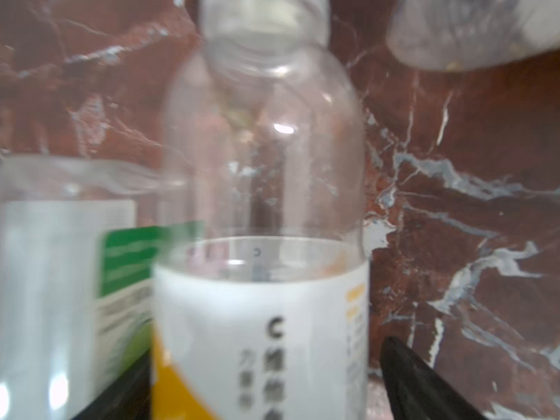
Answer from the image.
Work out how far the spot at pixel (417,76) is from the camera's viewpoint. Measure in millimeters. Roughly is fine.
Answer:
I'd estimate 100 mm.
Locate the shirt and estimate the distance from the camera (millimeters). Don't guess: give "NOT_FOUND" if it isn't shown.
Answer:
NOT_FOUND
Does this frame include the white-capped bottle?
Answer:
Yep.
